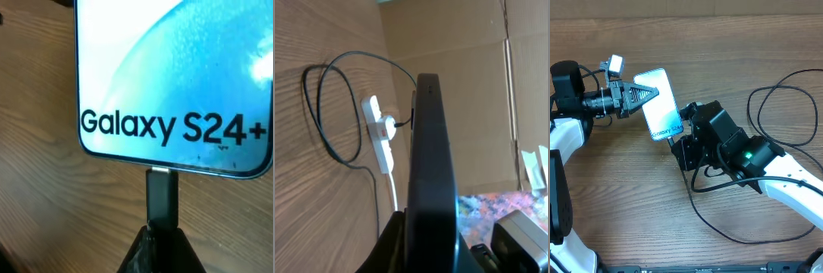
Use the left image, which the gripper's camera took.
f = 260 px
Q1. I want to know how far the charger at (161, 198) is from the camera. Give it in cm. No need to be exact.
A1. 9 cm

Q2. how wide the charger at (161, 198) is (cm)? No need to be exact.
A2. 1 cm

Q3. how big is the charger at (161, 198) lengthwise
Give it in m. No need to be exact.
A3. 0.02 m

